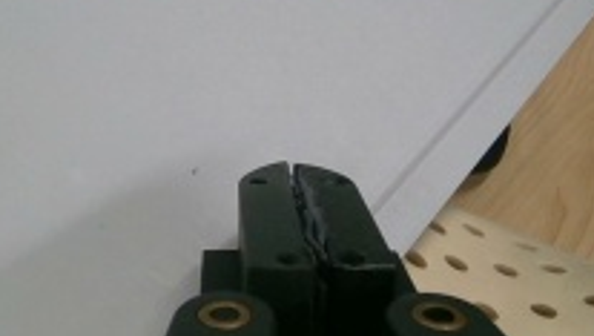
How far away from the viewer does the spot at pixel (457, 119) sit in inches? Leave out the unit.

5.7

Is the spot at pixel (463, 107) out past 2 in from the camera?

Yes

Can you tell if the spot at pixel (101, 205) is closer to the camera than the spot at pixel (515, 173)?

Yes

